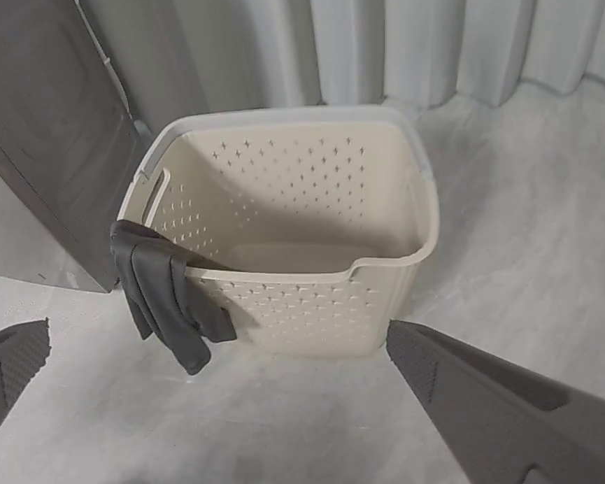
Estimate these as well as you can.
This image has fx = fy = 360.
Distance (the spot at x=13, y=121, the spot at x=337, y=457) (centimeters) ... 75.4
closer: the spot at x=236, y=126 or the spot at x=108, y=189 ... spot at x=236, y=126
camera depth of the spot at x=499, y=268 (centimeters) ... 74.1
